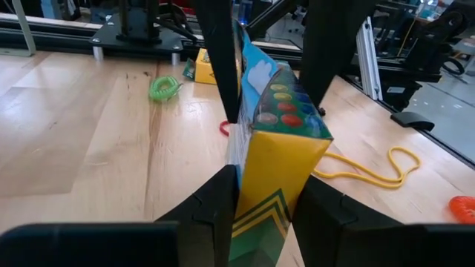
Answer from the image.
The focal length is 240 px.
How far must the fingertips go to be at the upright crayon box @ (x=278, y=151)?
3.8 cm
